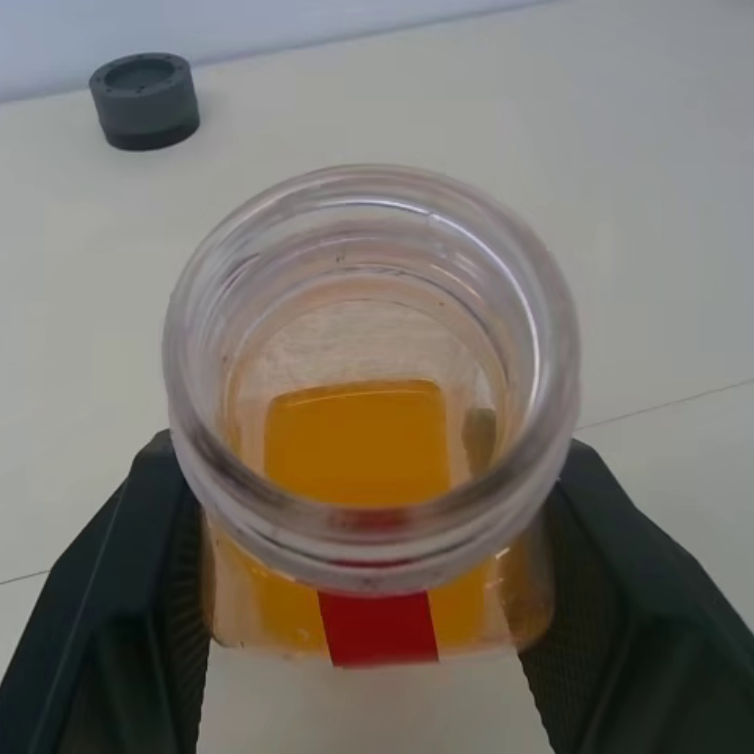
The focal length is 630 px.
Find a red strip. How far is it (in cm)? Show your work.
Position in the image: (384, 629)
Opposite edges: (325, 629), (432, 629)
Size in the image = 432 − 325 = 107 px
Actual size ≈ 1.2 cm
Depth = focal length × actual size / size in the image = 630 × 1.2 / 107 = 7.1 cm
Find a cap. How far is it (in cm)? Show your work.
Position in the image: (143, 93)
Opposite edges: (98, 111), (193, 91)
Size in the image = √((193 − 98)² + (111 − 91)²) = 97 px
Actual size ≈ 5.9 cm
Depth = focal length × actual size / size in the image = 630 × 5.9 / 97 = 38.3 cm
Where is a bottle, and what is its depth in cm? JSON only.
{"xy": [300, 302], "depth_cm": 8.5}
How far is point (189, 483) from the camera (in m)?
0.070
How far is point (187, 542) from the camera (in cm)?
6.8
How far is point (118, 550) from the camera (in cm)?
6.3
